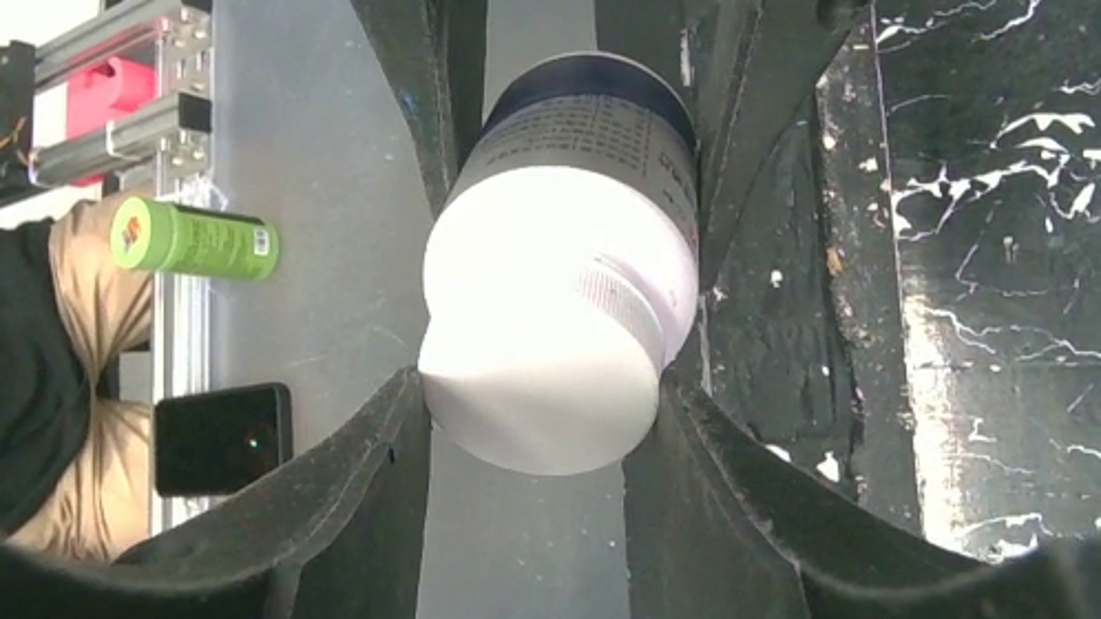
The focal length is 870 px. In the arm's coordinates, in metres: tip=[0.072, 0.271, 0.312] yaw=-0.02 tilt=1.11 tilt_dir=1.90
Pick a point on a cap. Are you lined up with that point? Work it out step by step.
Cap: pixel (549, 332)
Going straight down, the gripper lands at: (545, 387)
Offset right in the picture ≈ 0.012 m
Offset up in the picture ≈ 0.008 m
Picture right, in the arm's axes = (cos(yaw), sin(yaw)) = (cos(-0.02), sin(-0.02)) = (1.000, -0.020)
Picture up, in the arm's axes = (-sin(yaw), cos(yaw)) = (0.020, 1.000)
Move = offset right × picture right + offset up × picture up = 0.012 × (1.000, -0.020) + 0.008 × (0.020, 1.000) = (0.012, 0.008) m
Goal = tip + move = (0.072, 0.271) + (0.012, 0.008) = (0.084, 0.279) m
Distance to move = √(0.012² + 0.008²) = 0.014 m
Lined up (within 0.02 m)? 0.014 < 0.02, so yes
